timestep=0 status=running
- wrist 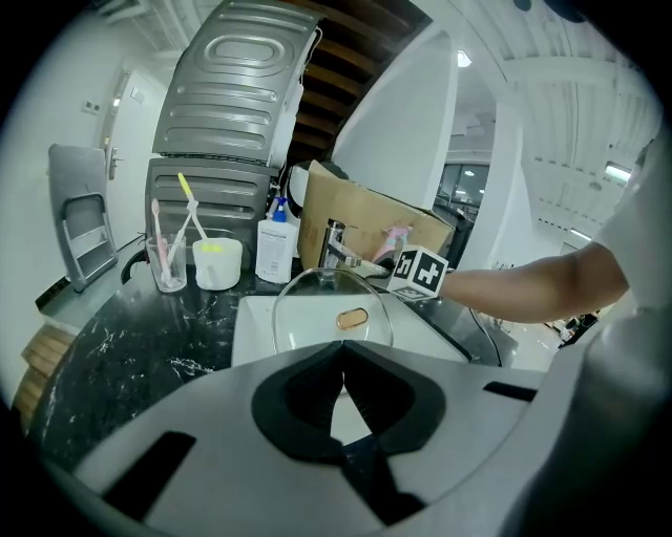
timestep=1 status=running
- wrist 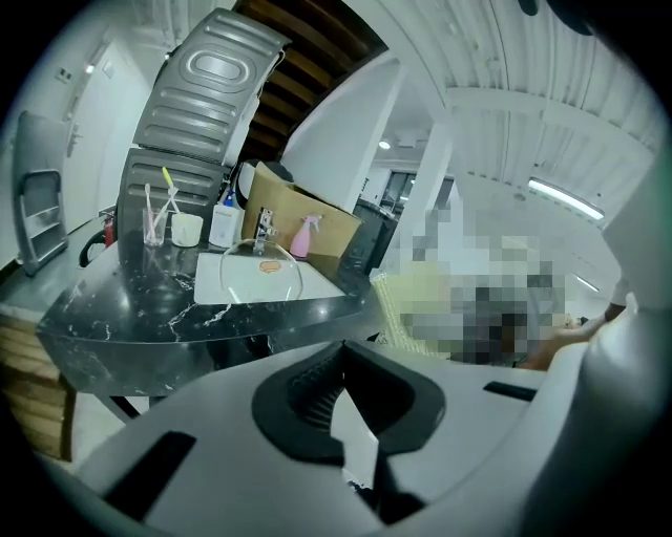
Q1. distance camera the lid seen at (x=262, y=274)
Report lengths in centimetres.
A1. 52.5 cm

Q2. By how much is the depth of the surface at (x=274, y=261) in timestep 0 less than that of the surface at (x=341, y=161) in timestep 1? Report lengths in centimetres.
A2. 85.8 cm

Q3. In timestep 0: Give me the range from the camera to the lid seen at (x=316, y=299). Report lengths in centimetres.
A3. 38.7 cm

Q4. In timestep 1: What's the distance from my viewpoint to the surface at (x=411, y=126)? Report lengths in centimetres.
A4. 370.9 cm

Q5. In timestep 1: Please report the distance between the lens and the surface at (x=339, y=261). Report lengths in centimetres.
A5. 96.7 cm

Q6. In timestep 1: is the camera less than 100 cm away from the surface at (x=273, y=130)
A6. Nope

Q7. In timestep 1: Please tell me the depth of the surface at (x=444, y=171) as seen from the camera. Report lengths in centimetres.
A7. 147.6 cm

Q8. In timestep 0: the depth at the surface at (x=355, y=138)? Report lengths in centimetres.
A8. 154.3 cm

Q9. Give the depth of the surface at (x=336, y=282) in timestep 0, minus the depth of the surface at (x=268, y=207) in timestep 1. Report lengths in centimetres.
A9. -20.4 cm

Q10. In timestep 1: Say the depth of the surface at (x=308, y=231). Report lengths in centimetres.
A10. 73.3 cm

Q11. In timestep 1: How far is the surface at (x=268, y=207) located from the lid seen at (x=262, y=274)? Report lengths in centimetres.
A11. 33.1 cm

